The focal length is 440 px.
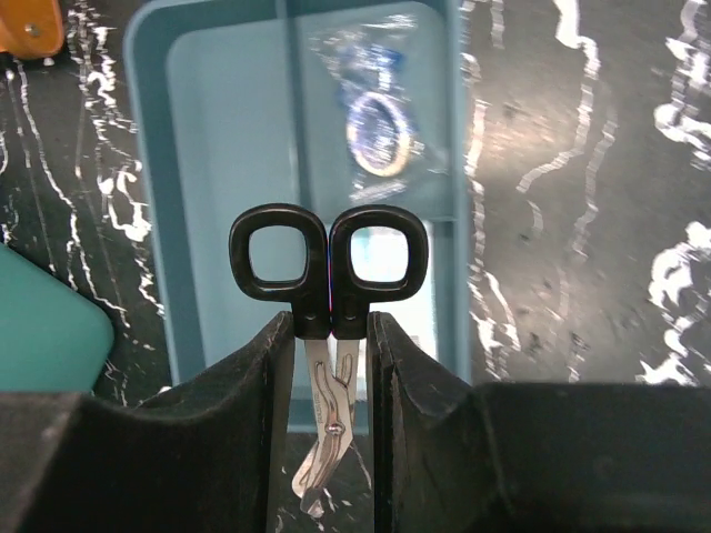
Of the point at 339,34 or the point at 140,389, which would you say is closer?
the point at 339,34

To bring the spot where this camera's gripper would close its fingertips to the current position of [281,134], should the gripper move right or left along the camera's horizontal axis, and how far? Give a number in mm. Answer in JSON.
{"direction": "left", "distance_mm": 31}

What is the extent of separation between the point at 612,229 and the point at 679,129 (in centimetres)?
5.2

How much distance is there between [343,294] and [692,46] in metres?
0.19

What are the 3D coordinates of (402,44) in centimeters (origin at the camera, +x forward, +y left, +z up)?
(21.1, -2.2, 10.9)

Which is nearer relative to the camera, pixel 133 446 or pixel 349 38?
pixel 133 446

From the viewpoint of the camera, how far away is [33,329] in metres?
0.23

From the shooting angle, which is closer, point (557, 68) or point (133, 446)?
point (133, 446)

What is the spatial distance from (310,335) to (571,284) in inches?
5.72

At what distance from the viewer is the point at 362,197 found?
227mm

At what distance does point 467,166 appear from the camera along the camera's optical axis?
21.8cm

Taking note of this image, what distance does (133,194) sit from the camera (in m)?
0.25

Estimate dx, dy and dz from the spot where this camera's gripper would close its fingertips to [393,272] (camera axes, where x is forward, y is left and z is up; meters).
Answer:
(0.080, -0.028, 0.016)

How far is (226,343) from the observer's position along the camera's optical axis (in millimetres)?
257

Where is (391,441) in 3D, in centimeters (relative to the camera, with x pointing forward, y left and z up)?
(7.3, -0.6, -2.9)

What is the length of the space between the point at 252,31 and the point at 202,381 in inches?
7.75

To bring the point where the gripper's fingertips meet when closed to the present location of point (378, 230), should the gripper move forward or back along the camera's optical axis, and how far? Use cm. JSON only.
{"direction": "forward", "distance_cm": 7.9}

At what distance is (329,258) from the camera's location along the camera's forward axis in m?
0.14

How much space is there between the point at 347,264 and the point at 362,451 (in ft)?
0.53

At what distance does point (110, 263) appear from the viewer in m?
0.26

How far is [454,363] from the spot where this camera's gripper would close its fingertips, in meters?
0.11

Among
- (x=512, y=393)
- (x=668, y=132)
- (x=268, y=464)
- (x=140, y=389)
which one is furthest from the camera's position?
(x=140, y=389)

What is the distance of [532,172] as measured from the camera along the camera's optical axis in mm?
212

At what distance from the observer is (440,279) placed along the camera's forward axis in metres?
0.23

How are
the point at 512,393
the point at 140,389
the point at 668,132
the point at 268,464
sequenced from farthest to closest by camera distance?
1. the point at 140,389
2. the point at 668,132
3. the point at 268,464
4. the point at 512,393

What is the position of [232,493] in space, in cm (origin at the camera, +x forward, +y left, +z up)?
(6.4, 1.8, -3.3)

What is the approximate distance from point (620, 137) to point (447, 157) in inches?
3.17
